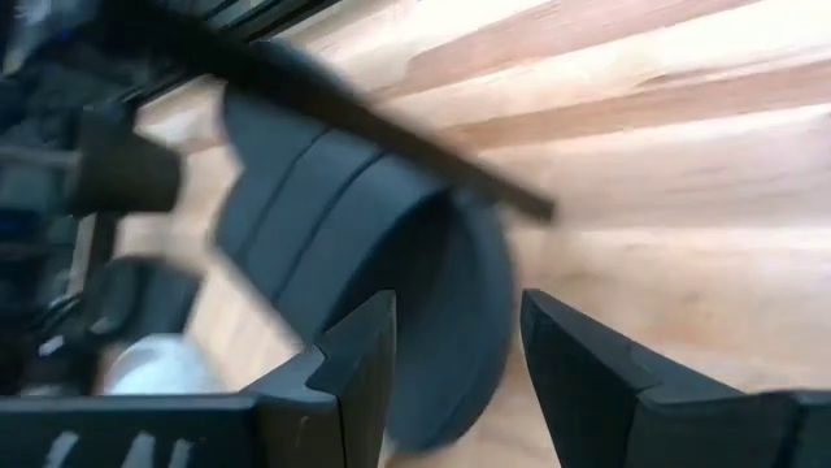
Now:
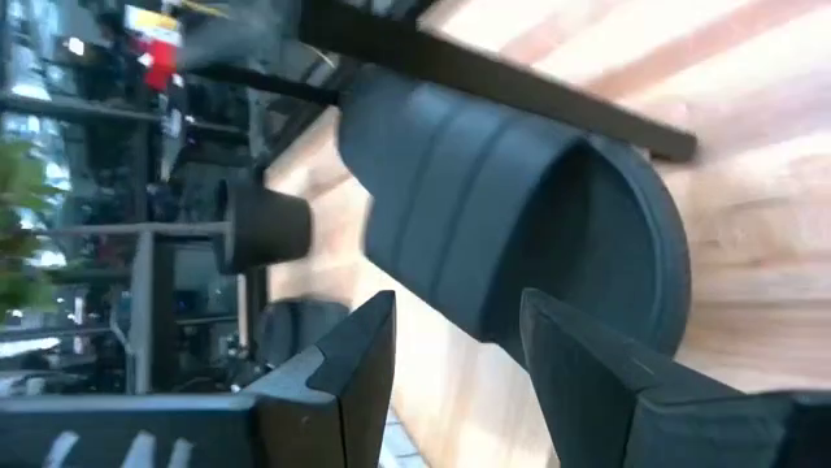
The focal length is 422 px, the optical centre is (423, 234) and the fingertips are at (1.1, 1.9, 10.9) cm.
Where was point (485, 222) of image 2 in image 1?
[337, 248]
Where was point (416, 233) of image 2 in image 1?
[267, 239]
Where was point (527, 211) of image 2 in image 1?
[383, 246]
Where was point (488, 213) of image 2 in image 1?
[342, 240]
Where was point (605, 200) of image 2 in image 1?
[457, 252]
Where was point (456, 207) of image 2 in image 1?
[313, 224]
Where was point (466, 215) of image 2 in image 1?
[321, 235]
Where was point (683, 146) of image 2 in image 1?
[543, 210]
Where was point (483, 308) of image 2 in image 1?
[325, 321]
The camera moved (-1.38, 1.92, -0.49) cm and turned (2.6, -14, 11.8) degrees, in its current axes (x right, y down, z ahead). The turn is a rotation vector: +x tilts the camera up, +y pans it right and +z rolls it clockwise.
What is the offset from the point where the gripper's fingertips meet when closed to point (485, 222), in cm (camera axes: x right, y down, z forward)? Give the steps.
Match in image 1: (337, 248)
Lens distortion: small
With the camera's turn undone = (337, 248) rotated by (-2.6, 14, -11.8) degrees = (447, 273)
Disparity in y = 273 - 222 = 51 px
Pixels from centre = 273 - 234 = 39 px
Depth = (focal length * move down - pixels from centre * move ahead) / disparity = (422 * 1.92 - 39 * (-0.49)) / 51 = (810.24 - (-19.11)) / 51 = 829.35 / 51 = 16.3 cm
Right of the camera = (x - centre x) * depth / focal length = (485 - 423) * 16.3 / 422 = 2.4 cm
Down from the camera = (y - centre y) * depth / focal length = (222 - 234) * 16.3 / 422 = -0.5 cm
From the fingertips = (right, down, depth) - fingertips = (2.4, -0.5, 16.3) - (1.1, 1.9, 10.9) = (1.3, -2.4, 5.4) cm
Between the fingers? no
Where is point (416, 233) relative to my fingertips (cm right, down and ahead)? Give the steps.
Match in image 1: (267, 239)
Lens distortion: small
With the camera's turn undone = (267, 239) rotated by (-2.6, 14, -11.8) degrees = (381, 277)
Disparity in y = 277 - 233 = 44 px
Pixels from centre = 277 - 234 = 43 px
Depth = (focal length * move down - pixels from centre * move ahead) / disparity = (422 * 1.92 - 43 * (-0.49)) / 44 = (810.24 - (-21.07)) / 44 = 831.31 / 44 = 18.9 cm
Right of the camera = (x - centre x) * depth / focal length = (416 - 423) * 18.9 / 422 = -0.3 cm
Down from the camera = (y - centre y) * depth / focal length = (233 - 234) * 18.9 / 422 = 0.0 cm
From the fingertips = (right, down, depth) - fingertips = (-0.3, 0.0, 18.9) - (1.1, 1.9, 10.9) = (-1.4, -1.9, 8.0) cm
Between the fingers? no
